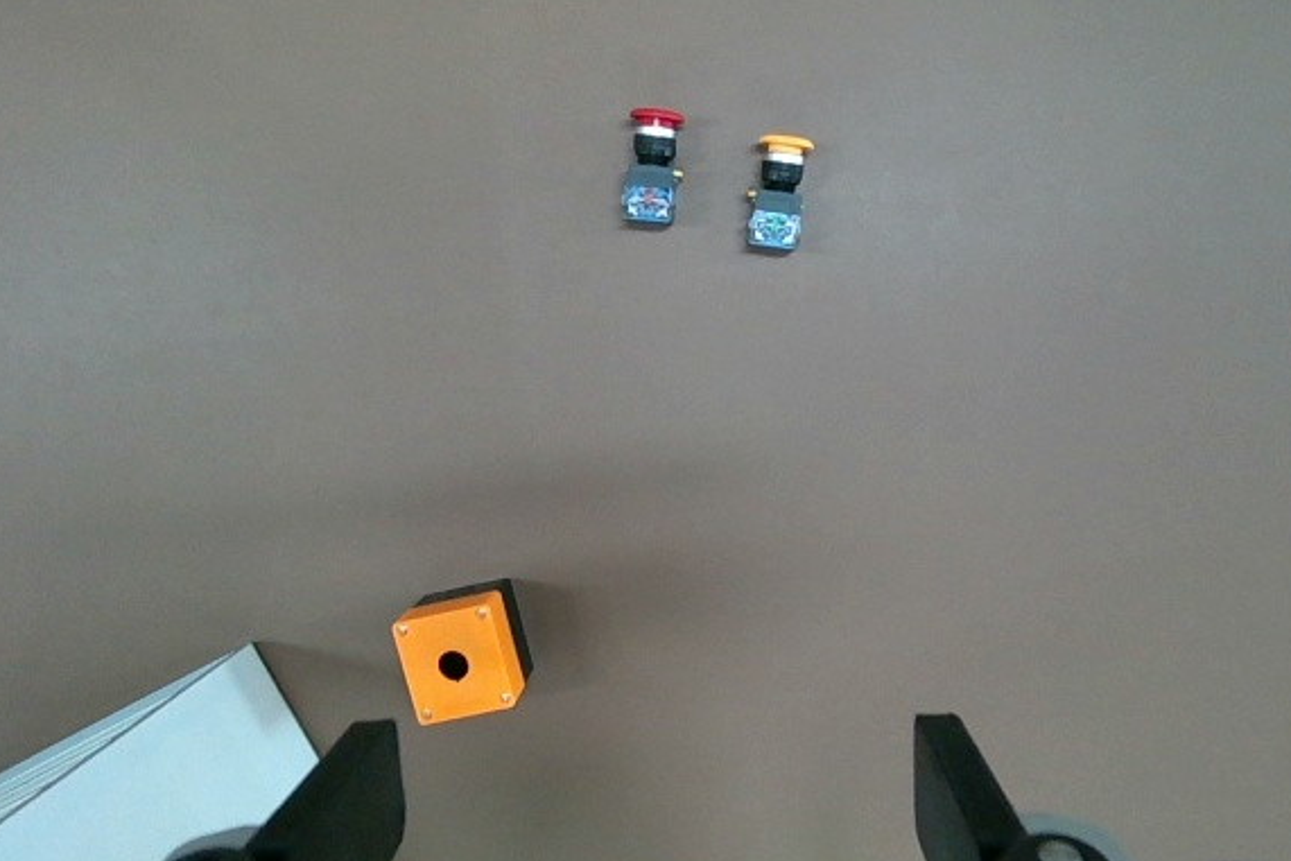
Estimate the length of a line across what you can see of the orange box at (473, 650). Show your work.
True size ≈ 8.8 cm
Edge pixels: (403, 668), (526, 637)
Size in the image = sqrt((526 - 403)^2 + (668 - 637)^2) = 127 px
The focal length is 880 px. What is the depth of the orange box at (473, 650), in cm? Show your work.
Distance from the camera = focal length * true size / size in the image = 880 * 8.8 / 127 = 61.0 cm
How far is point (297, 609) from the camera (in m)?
0.68
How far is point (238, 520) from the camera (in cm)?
66.8
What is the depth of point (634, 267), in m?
0.64
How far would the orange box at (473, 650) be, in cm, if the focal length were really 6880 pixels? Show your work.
Distance from the camera = focal length * true size / size in the image = 6880 * 8.8 / 127 = 476.7 cm
